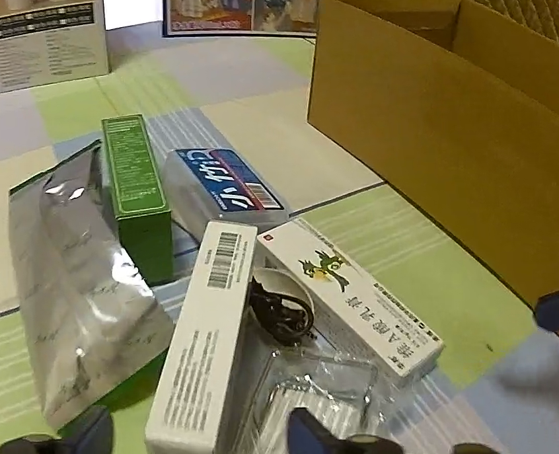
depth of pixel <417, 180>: 15.0 inches
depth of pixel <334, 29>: 15.5 inches
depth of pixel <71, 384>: 8.1 inches
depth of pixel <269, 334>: 10.1 inches
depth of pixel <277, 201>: 12.8 inches
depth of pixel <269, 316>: 10.3 inches
